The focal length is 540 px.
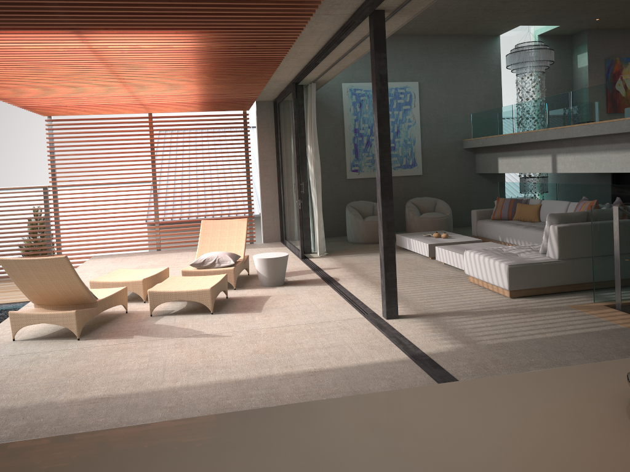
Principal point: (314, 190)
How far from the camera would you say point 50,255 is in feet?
34.9

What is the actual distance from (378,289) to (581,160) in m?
4.57

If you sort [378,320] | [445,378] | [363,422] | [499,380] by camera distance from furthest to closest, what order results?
[378,320] → [445,378] → [499,380] → [363,422]

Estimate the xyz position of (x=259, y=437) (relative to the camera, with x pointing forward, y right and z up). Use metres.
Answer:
(1.19, -0.12, -0.54)

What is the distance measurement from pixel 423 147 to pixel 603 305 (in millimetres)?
7017

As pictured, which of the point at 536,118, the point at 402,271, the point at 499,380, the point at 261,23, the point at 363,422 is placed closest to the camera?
the point at 363,422

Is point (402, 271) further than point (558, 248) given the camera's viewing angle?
Yes

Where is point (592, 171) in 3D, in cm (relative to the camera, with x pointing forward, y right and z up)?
(861, 439, 30)

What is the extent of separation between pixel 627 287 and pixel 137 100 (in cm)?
743

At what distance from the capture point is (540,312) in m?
5.21

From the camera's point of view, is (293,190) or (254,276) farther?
(293,190)

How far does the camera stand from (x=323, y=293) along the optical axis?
6.55m

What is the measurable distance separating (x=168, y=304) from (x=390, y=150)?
10.5 feet

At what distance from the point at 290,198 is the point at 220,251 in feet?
8.12

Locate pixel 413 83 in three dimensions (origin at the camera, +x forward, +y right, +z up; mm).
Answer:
(11920, 2151, 2338)

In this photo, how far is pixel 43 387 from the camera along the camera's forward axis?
13.1 feet

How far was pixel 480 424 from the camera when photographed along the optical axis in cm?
120

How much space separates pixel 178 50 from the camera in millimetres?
5540

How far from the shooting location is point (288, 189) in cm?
1008

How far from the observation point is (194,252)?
10.6 metres

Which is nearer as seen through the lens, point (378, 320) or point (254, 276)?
point (378, 320)

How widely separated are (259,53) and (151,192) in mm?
10145

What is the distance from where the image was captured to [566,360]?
3951 mm
